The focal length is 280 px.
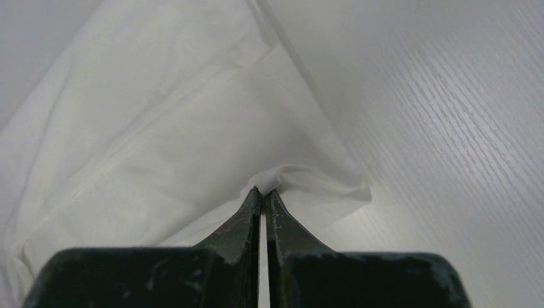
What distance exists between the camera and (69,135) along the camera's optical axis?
0.287 metres

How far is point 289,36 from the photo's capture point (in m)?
0.198

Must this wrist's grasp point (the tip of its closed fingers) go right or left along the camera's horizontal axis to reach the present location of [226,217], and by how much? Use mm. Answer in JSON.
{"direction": "left", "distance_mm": 37}

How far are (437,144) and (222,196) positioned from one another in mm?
171

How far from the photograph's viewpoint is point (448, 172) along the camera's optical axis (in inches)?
7.29

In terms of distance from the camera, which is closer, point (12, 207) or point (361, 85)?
point (361, 85)

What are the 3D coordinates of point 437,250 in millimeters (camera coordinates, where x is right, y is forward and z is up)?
(119, 199, -68)

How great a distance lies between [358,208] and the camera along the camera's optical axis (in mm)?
209

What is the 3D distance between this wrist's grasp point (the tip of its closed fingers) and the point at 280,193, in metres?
0.074

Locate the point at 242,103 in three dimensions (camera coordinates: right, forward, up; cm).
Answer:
(-2.4, 22.0, 4.1)

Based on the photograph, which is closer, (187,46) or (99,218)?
(187,46)

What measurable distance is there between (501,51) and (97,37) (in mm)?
312

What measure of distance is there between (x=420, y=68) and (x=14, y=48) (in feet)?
1.256

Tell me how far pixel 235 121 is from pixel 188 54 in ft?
0.219

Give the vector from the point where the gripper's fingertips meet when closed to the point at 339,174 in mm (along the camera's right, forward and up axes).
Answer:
(54, 59, 6)

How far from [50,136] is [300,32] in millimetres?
287

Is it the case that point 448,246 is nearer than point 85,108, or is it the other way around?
point 448,246

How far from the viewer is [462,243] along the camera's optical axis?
0.192 m

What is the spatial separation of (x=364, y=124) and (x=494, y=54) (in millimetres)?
84

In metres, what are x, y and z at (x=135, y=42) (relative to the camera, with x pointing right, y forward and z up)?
(-0.118, 0.238, 0.098)

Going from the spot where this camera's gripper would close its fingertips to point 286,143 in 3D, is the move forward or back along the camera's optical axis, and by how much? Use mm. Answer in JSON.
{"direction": "forward", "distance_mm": 67}

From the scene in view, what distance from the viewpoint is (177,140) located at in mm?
246

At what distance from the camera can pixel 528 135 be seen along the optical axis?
0.167 meters

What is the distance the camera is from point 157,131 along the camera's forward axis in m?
0.251

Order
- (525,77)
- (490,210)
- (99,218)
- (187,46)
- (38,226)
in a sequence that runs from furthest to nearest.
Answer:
(38,226) → (99,218) → (187,46) → (490,210) → (525,77)

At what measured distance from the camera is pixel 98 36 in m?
0.249

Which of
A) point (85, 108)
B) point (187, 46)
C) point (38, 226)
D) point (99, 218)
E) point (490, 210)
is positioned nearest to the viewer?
point (490, 210)
